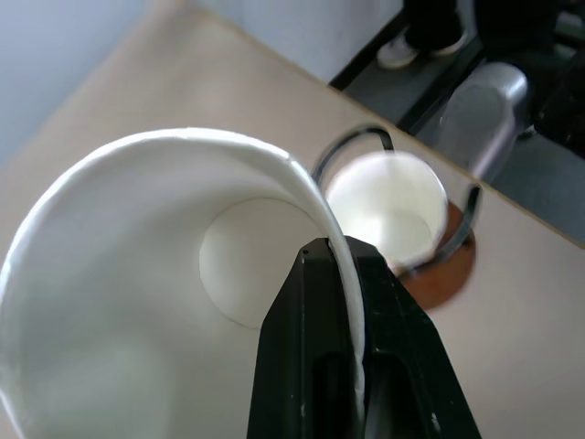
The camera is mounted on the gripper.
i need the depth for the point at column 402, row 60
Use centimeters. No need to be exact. about 107 cm
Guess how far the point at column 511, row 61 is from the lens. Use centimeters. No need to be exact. about 40 cm
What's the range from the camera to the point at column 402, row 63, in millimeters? about 1074 mm
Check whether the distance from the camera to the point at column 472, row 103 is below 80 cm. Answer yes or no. yes
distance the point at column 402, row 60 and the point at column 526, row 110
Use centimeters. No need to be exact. about 77 cm
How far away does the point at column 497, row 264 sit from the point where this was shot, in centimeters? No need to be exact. about 28 cm
